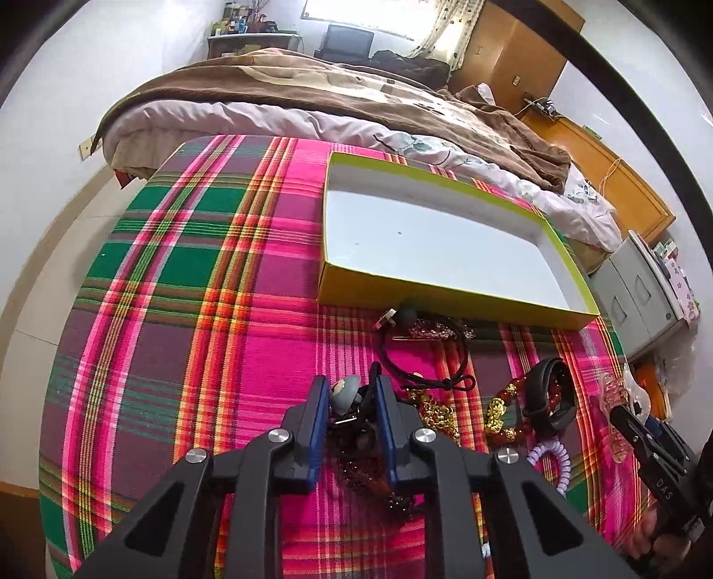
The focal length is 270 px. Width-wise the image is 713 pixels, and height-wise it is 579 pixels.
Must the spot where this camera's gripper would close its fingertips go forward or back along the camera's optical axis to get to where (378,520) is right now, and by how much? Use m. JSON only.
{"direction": "back", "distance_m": 0.027}

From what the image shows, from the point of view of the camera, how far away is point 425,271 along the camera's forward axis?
0.200m

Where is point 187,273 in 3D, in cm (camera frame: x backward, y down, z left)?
(-15.2, -2.5, 10.6)

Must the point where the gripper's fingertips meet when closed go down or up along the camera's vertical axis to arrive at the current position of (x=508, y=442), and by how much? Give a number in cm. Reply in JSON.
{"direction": "down", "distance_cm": 4.7}

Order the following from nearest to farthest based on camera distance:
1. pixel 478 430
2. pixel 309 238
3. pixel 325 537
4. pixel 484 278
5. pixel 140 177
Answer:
1. pixel 325 537
2. pixel 478 430
3. pixel 309 238
4. pixel 484 278
5. pixel 140 177

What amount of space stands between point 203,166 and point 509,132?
1614mm

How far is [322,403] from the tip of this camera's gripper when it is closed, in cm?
3.6

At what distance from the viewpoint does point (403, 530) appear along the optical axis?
0.102 metres

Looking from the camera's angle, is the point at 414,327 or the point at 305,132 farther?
the point at 305,132

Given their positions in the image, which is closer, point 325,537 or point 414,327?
point 325,537

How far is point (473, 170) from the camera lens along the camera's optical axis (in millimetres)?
557

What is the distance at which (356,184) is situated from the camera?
242mm

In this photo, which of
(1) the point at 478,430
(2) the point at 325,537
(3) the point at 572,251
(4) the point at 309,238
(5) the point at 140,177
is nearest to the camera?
(2) the point at 325,537

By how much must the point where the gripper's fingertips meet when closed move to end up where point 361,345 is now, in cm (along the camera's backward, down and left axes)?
(-2.5, -1.5, -0.5)

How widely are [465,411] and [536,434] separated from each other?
0.066 metres

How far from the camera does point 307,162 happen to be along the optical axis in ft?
0.850

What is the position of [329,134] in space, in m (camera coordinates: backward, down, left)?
(-0.494, -0.377, 0.050)

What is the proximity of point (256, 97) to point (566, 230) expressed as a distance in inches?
39.53

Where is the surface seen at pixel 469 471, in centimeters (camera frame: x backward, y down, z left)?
(-6.1, 4.4, -3.2)

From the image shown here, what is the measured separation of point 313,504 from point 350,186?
25.0cm

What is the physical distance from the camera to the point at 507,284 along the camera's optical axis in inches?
8.80

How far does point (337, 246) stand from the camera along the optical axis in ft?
0.632

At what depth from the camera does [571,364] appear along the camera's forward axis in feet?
0.640

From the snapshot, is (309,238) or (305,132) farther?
(305,132)

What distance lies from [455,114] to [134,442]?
58.19 inches

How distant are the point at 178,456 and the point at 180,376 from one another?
0.042 m

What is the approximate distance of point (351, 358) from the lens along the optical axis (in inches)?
5.90
